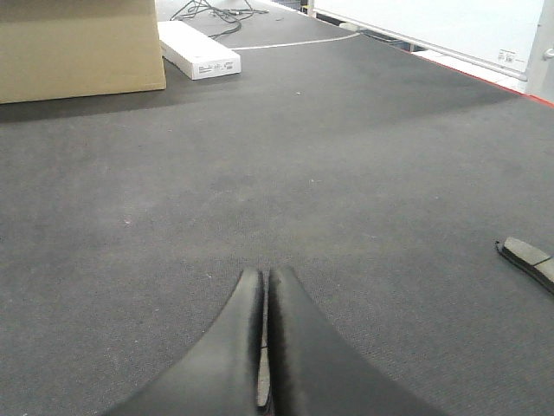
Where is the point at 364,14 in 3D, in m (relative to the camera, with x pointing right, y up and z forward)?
(0.354, 0.636, 1.563)

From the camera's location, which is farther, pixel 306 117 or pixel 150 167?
pixel 306 117

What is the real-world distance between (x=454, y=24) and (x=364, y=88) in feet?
1.247

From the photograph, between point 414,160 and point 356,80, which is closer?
point 414,160

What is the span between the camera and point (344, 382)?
6.6 centimetres

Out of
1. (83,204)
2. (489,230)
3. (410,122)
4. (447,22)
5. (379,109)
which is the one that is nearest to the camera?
(489,230)

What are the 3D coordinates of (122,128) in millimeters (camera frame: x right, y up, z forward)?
(-287, 120, 849)

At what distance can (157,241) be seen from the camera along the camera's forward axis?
0.535m

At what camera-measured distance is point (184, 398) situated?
0.199 ft

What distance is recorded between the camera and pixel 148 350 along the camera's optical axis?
39.6 centimetres

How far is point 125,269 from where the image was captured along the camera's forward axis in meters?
0.491

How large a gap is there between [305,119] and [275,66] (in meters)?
0.397

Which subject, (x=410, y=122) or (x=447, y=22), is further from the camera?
(x=447, y=22)

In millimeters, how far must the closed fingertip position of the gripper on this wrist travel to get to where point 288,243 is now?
410

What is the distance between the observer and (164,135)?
0.818 metres

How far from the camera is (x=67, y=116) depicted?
2.975ft

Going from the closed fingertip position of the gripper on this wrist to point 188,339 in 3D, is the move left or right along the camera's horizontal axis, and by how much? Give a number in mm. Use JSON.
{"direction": "left", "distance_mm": 75}

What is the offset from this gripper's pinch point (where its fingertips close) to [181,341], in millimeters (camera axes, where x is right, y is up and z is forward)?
(-81, -113, 284)

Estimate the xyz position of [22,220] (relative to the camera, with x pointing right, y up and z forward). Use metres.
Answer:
(-0.330, -0.042, 0.579)

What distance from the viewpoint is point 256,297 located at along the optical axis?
100 mm

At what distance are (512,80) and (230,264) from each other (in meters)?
0.909

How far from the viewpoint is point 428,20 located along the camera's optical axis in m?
1.282

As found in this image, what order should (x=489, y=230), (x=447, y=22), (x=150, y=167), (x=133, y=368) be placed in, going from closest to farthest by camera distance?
(x=133, y=368) → (x=489, y=230) → (x=150, y=167) → (x=447, y=22)

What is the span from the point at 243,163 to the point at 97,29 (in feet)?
1.630

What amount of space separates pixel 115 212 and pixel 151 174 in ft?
0.372

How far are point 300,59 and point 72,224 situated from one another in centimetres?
91.0

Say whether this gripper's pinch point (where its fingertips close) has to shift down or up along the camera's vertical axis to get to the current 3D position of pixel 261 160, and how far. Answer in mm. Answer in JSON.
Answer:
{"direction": "up", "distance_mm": 78}
